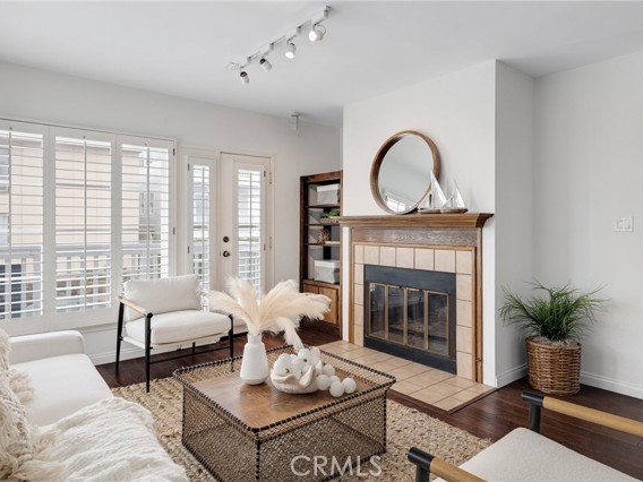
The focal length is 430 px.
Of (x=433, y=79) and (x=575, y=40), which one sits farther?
(x=433, y=79)

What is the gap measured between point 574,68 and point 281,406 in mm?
3359

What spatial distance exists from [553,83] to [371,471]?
3.26m

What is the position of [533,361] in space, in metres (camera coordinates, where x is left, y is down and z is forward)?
(-1.58, 0.90, 3.20)

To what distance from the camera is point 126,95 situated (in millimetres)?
3991

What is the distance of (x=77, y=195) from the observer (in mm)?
3724

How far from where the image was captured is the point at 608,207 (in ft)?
10.6

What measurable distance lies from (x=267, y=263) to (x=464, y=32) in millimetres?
3136

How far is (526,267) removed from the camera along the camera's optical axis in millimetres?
3552

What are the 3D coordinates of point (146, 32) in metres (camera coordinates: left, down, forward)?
(1.15, -1.38, 2.89)

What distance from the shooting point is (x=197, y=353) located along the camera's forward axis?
4.04 metres

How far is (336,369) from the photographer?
246 centimetres

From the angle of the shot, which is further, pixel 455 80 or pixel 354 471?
pixel 455 80

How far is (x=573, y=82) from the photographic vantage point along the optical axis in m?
3.40

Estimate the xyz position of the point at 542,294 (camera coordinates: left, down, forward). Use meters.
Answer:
(-1.84, 0.45, 3.57)

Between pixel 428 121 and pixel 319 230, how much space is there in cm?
204

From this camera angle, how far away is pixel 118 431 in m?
1.55

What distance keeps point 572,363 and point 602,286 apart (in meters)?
0.66

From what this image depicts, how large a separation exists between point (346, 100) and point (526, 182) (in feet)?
6.30

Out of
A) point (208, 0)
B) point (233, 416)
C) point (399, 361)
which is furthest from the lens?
point (399, 361)

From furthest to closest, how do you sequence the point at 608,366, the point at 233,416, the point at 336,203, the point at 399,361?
the point at 336,203
the point at 399,361
the point at 608,366
the point at 233,416

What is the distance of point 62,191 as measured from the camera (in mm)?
3654

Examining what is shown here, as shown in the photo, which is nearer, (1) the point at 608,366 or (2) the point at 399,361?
(1) the point at 608,366
